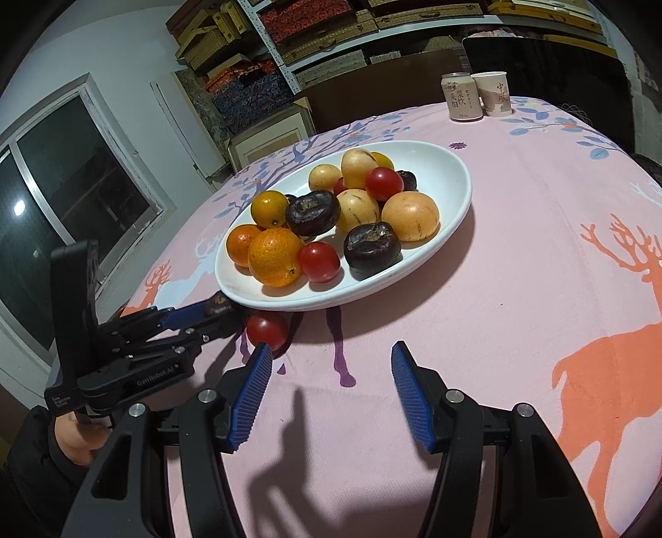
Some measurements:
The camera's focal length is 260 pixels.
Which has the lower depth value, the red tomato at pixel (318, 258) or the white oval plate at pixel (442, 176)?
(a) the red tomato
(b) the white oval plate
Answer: a
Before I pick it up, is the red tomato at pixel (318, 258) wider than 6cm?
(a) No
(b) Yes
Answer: a
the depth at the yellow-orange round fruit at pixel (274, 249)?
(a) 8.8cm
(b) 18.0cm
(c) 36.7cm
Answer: b
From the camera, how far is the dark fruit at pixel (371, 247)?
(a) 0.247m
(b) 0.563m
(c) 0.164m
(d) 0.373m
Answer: c
